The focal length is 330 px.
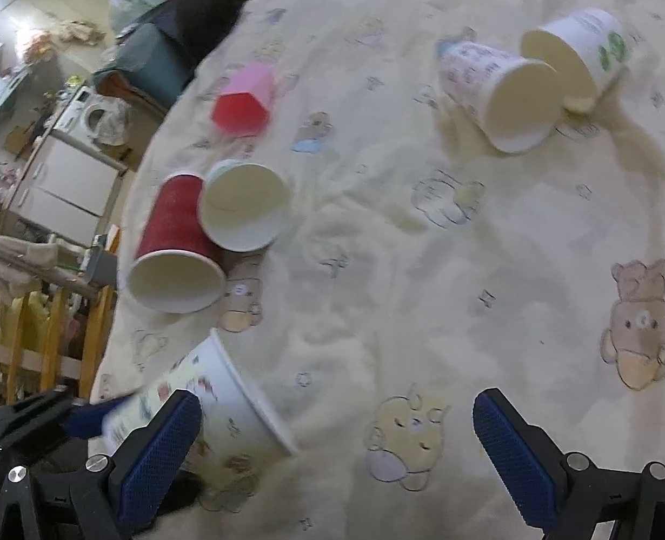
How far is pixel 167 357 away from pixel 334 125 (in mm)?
265

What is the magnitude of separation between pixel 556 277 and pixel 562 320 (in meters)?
0.024

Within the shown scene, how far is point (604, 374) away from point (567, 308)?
41 mm

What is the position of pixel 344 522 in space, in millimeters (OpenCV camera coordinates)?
(7, 143, 149)

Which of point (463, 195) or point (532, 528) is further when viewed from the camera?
point (463, 195)

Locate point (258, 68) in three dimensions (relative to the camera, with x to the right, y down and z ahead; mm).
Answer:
(-93, -256, 359)

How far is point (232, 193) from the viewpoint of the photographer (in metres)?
0.240

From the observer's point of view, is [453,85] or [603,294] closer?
[603,294]

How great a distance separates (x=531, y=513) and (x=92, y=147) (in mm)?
2989

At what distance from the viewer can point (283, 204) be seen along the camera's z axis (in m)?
0.260

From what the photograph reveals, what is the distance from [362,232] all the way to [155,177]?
30.6 centimetres

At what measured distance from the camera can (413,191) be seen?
0.222 meters

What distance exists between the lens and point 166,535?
0.640 feet

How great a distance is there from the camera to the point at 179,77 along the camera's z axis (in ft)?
1.755

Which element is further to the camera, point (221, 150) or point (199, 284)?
point (221, 150)

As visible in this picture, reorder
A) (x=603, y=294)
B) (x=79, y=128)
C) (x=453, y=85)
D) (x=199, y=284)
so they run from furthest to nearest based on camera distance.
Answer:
(x=79, y=128) → (x=199, y=284) → (x=453, y=85) → (x=603, y=294)

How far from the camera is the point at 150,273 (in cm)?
24.3

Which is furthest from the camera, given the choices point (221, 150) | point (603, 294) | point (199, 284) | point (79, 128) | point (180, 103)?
point (79, 128)

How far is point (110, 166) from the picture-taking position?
223.0cm

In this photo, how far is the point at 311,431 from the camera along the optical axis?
18.5cm

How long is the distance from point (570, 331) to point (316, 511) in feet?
0.580

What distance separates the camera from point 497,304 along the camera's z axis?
16.5cm

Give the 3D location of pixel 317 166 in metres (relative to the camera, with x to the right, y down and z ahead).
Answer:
(-0.013, -0.089, 0.278)
